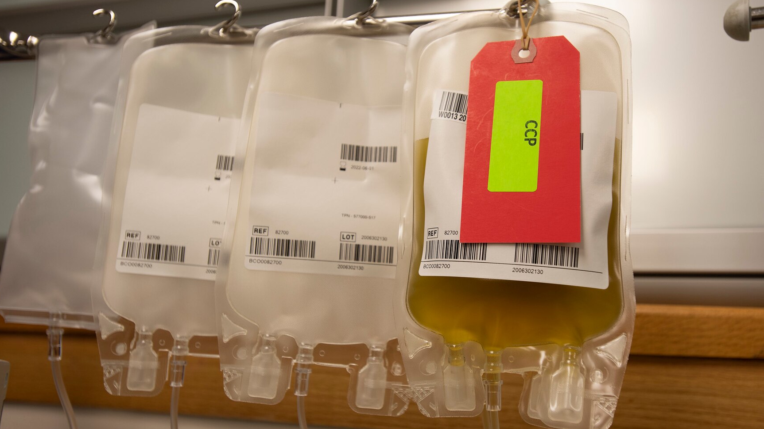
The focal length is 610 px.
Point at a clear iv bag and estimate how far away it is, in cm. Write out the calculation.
Position in the image: (517, 279)
Opposite edges: (513, 17), (527, 421)
Size in the image = √((527 − 513)² + (421 − 17)²) = 404 px
Physical size ≈ 21.6 cm
Distance from the camera = focal length × physical size / size in the image = 610 × 21.6 / 404 = 32.6 cm
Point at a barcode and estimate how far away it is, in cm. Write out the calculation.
Position in the image: (281, 247)
Opposite edges: (249, 246), (315, 248)
Size in the image = √((315 − 249)² + (248 − 246)²) = 66 px
Physical size ≈ 3.8 cm
Distance from the camera = focal length × physical size / size in the image = 610 × 3.8 / 66 = 35.1 cm
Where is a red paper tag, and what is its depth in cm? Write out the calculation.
Position in the image: (523, 146)
Opposite edges: (517, 241), (532, 40)
Size in the image = √((532 − 517)² + (241 − 40)²) = 202 px
Physical size ≈ 10.6 cm
Distance from the camera = focal length × physical size / size in the image = 610 × 10.6 / 202 = 32.0 cm
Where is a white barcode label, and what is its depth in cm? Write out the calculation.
Position in the image: (517, 254)
Opposite edges: (425, 208), (610, 203)
Size in the image = √((610 − 425)² + (208 − 203)²) = 185 px
Physical size ≈ 9.5 cm
Distance from the camera = focal length × physical size / size in the image = 610 × 9.5 / 185 = 31.3 cm
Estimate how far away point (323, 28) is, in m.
0.388
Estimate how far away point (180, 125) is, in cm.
40.0
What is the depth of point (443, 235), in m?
0.321
